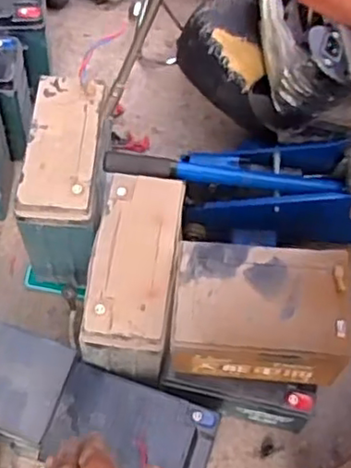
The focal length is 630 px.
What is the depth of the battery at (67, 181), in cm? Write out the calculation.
Endpoints: (78, 80), (40, 281)
Real size ≈ 22.9 cm
Size in pixels = √((78 − 40)² + (281 − 80)²) = 205 px
Depth = focal length × real size / size in pixels = 630 × 22.9 / 205 = 70.4 cm
